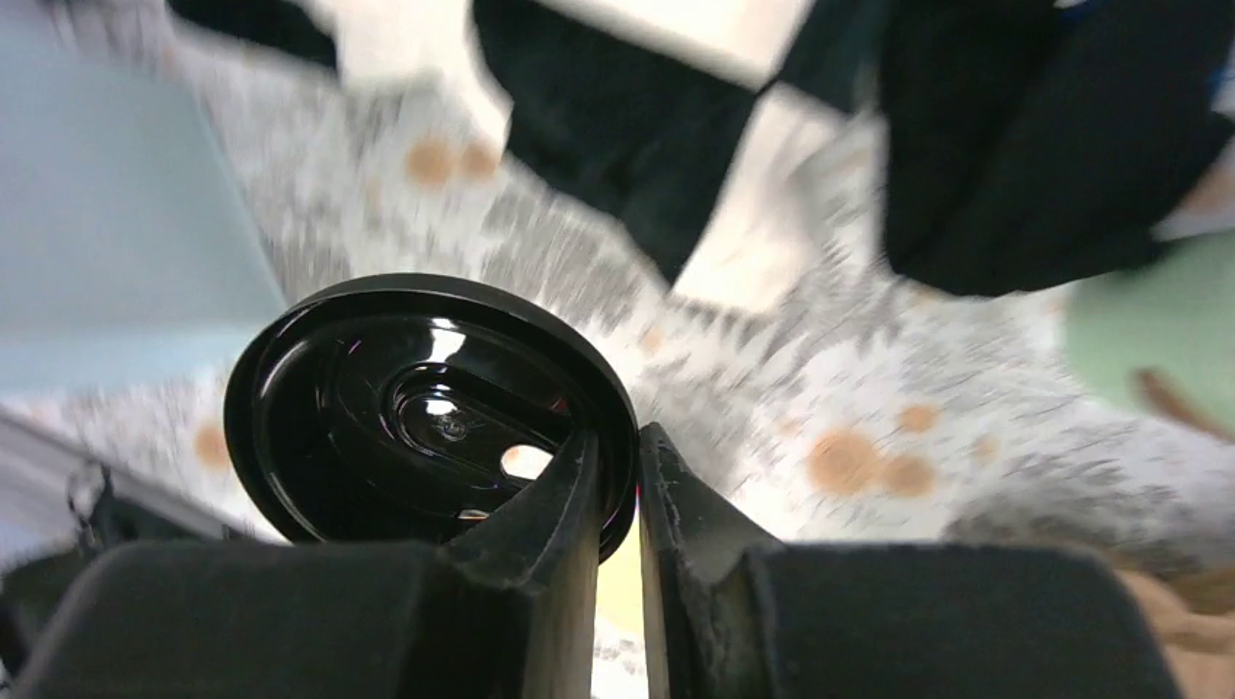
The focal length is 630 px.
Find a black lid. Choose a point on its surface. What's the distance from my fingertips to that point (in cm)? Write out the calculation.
Where the fingertips would meet: pixel (620, 434), depth ≈ 14.9 cm
Black lid: pixel (414, 374), depth ≈ 14.5 cm
Ahead = object depth - fingertip depth = 14.5 - 14.9 = -0.4 cm
Right of the fingertips ≈ -4.7 cm
Down from the fingertips ≈ -1.4 cm
Total distance = √(ahead² + right² + down²) = √((-0.4)² + (-4.7)² + (-1.4)²) = 4.9 cm
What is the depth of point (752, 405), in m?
0.431
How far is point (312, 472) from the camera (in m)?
0.152
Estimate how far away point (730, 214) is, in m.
0.343
